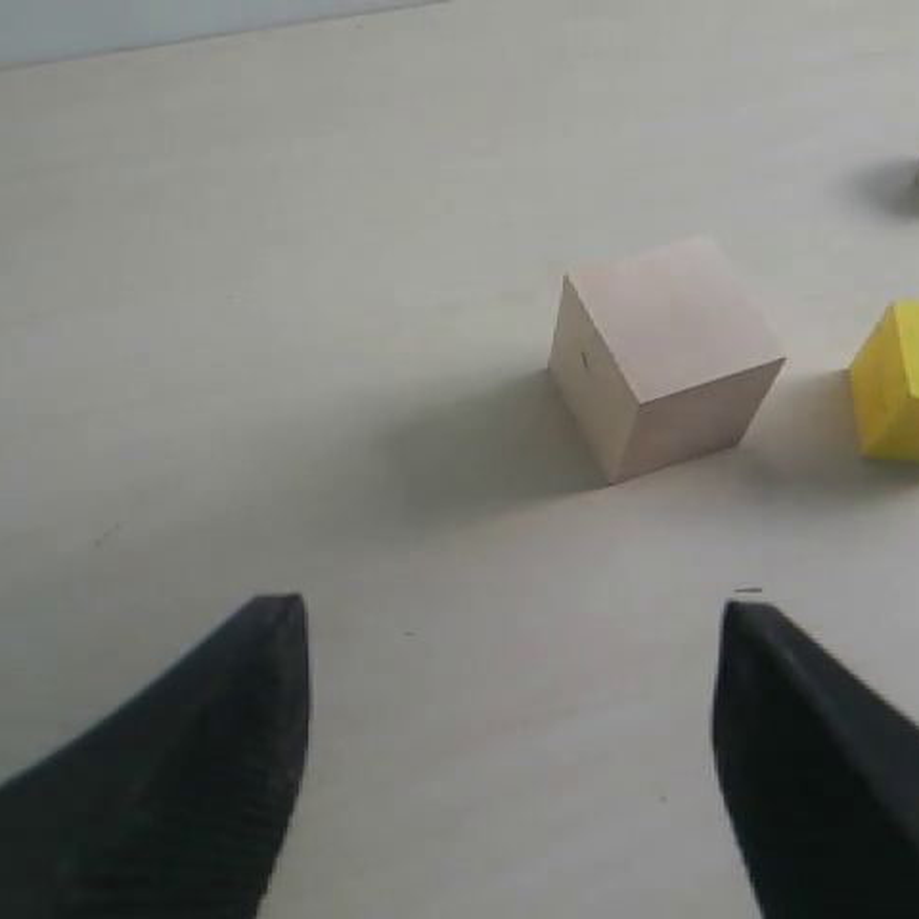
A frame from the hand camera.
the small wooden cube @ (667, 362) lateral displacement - Right: 68 mm
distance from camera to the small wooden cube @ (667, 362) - 426 mm
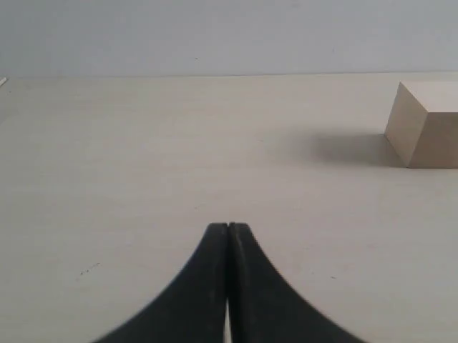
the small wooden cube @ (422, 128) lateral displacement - Right: 217 mm
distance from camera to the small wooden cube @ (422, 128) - 399 mm
